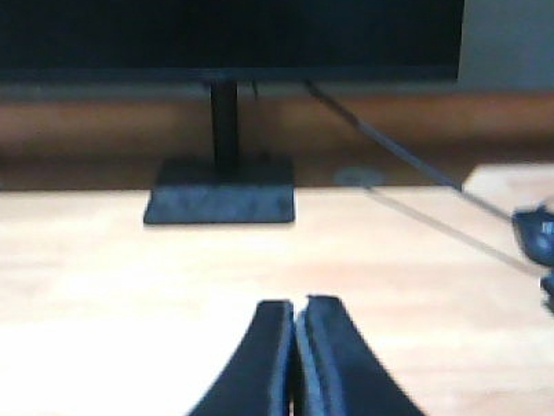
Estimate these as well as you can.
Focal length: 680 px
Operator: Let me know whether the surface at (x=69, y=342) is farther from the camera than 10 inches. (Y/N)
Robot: Y.
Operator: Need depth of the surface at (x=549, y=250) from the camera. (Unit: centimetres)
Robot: 67.9
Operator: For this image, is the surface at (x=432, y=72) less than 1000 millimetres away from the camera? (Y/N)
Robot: Y.
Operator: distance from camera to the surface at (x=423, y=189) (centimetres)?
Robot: 84.1
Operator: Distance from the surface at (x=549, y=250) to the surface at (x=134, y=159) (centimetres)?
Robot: 54.1
